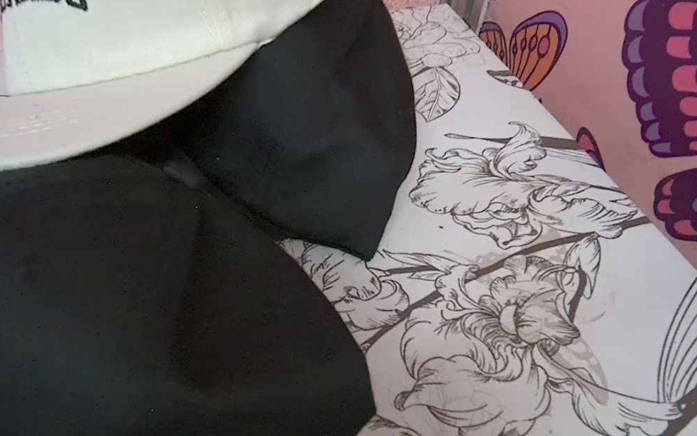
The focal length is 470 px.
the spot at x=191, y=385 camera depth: 122 millimeters
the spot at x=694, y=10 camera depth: 285 millimeters
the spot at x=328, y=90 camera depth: 230 millimeters
